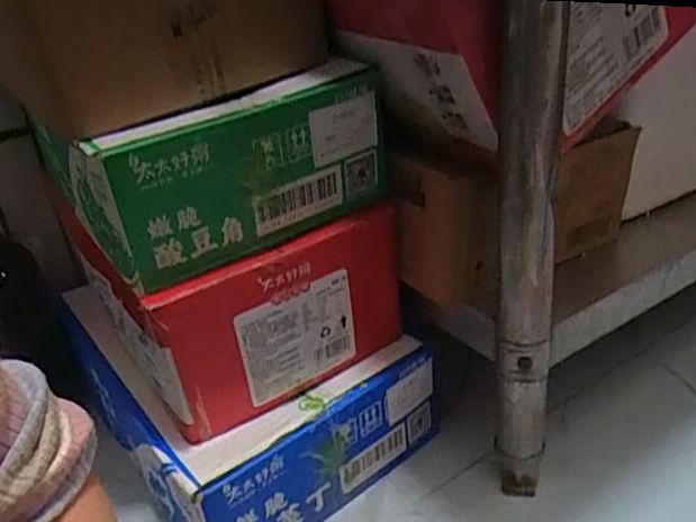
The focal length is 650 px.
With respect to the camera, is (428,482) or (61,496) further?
(428,482)

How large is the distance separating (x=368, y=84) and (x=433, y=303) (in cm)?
23.2

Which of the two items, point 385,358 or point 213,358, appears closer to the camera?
point 213,358

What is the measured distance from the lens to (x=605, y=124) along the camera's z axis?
2.114ft

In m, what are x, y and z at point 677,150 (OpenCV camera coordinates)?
(0.395, -0.133, 0.780)

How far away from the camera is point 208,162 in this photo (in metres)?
0.496

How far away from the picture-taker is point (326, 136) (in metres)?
0.546

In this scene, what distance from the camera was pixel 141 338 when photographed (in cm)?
56.7

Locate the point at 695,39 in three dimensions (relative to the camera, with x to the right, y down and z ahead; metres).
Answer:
(0.340, -0.216, 0.637)

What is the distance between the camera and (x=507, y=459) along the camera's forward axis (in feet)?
2.169

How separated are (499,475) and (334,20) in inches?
18.65

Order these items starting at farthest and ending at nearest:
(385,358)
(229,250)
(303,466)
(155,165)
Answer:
(385,358), (303,466), (229,250), (155,165)

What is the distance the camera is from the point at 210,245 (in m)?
0.538

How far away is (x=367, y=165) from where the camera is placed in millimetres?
586

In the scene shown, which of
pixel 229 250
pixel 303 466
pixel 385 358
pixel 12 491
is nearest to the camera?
pixel 12 491

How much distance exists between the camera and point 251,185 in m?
0.524

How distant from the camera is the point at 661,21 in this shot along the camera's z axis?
60.7cm

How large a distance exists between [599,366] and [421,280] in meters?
0.294

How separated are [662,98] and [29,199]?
715 millimetres

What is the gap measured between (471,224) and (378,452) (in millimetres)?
267

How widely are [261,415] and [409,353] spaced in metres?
0.163

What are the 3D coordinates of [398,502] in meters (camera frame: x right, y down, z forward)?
(0.053, 0.251, 0.676)

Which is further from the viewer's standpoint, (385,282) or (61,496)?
(385,282)
